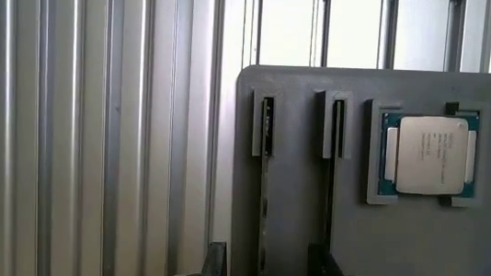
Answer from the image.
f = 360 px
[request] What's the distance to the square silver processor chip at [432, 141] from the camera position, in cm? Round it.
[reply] Roughly 19 centimetres
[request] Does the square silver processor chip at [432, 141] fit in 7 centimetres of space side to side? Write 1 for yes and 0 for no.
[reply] 1
